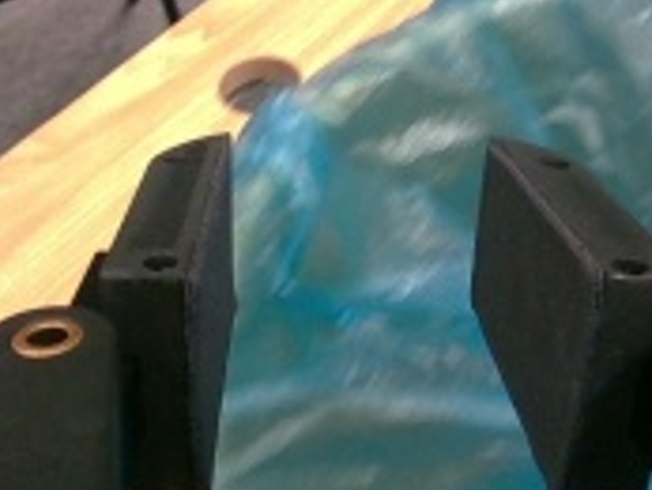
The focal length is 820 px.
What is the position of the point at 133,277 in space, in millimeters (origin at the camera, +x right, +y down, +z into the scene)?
(-17, 3, 73)

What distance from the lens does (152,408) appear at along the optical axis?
78 millimetres

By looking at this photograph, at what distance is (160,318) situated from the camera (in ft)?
0.24

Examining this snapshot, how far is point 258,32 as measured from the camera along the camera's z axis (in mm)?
511

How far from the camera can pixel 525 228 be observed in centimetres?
9.4

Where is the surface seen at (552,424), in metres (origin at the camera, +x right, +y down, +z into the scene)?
(0.023, 0.018, 0.085)

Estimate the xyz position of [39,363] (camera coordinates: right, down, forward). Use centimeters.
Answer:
(-2.3, 1.0, 6.7)

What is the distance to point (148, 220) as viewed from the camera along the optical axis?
3.32 inches

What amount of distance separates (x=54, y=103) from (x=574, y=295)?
1.41 meters

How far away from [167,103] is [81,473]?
44.2cm

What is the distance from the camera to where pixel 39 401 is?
6.3 centimetres

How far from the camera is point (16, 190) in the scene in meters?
0.45

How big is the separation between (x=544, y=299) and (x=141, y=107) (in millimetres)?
422

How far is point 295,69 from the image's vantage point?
19.19 inches

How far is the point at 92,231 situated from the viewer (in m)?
0.43

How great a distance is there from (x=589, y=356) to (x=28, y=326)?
0.168ft
